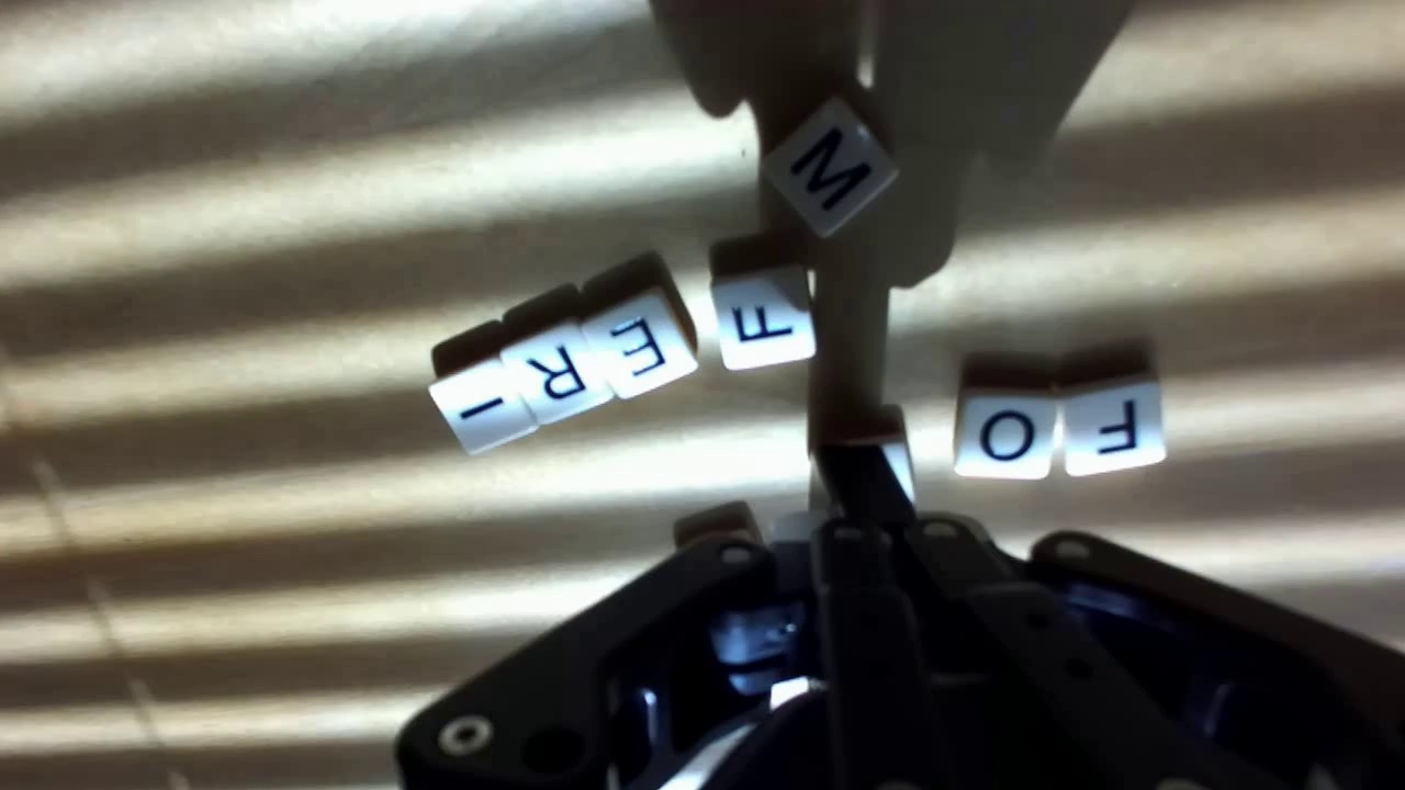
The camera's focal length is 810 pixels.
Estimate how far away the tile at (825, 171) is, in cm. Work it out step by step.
Real size ≈ 1.9 cm
Edges: (790, 203), (870, 132)
Size in pixels = √((870 - 790)² + (203 - 132)²) = 107 px
Distance from the camera = focal length × real size / size in pixels = 810 × 1.9 / 107 = 14.4 cm
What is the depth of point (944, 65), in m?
0.142
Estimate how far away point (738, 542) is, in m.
0.124
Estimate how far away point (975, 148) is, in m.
0.147
